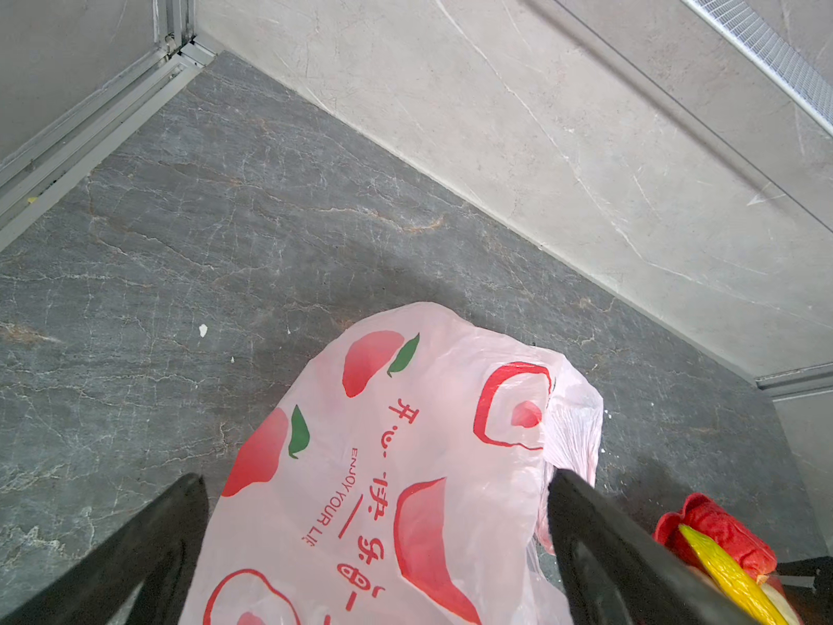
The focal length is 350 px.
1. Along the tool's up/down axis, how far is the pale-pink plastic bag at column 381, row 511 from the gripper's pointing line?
down by 3.1 inches
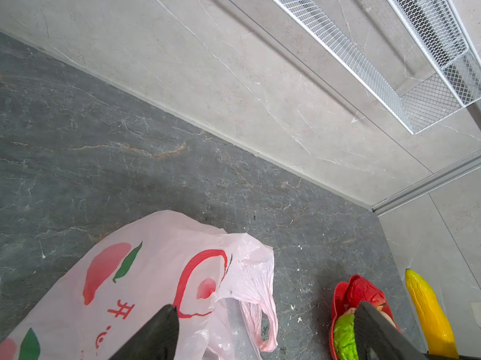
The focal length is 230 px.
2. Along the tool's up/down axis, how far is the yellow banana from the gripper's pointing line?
down by 8.5 inches
